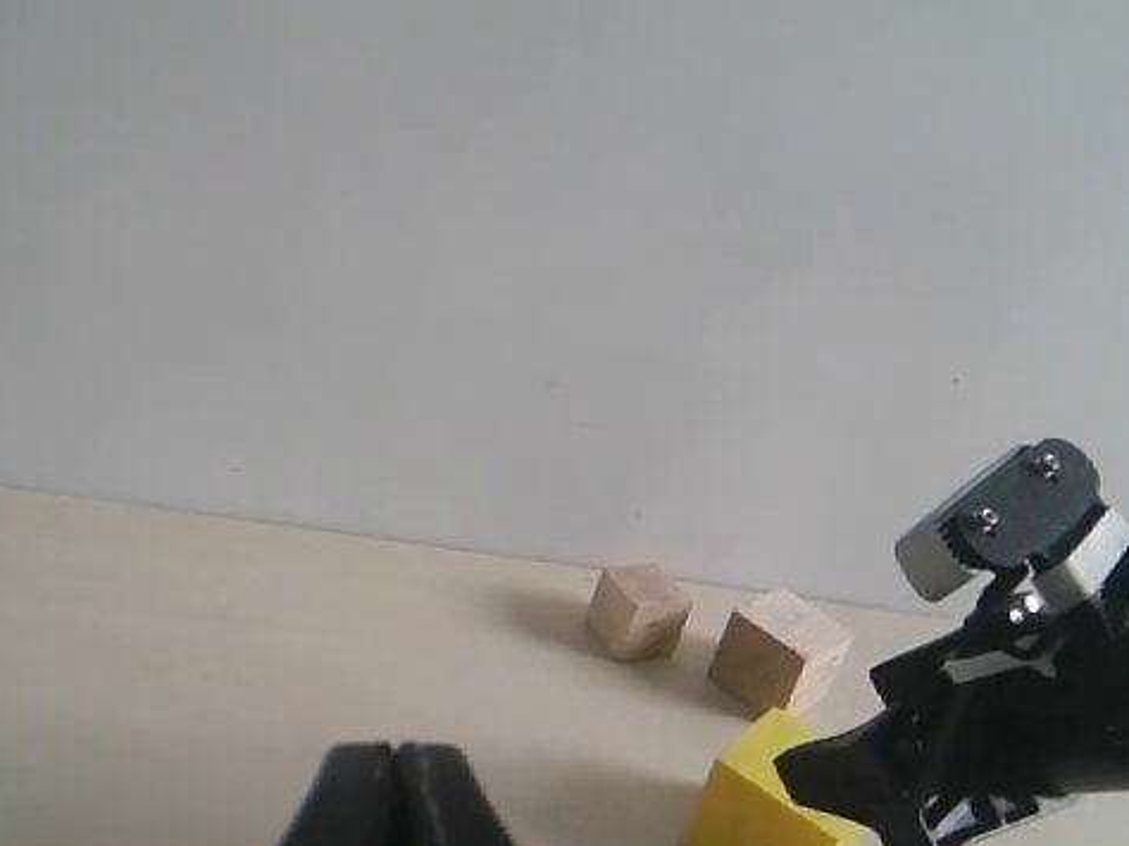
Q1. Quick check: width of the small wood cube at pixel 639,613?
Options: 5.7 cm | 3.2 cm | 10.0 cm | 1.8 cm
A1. 5.7 cm

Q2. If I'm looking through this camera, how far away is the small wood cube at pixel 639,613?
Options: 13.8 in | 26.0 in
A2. 26.0 in

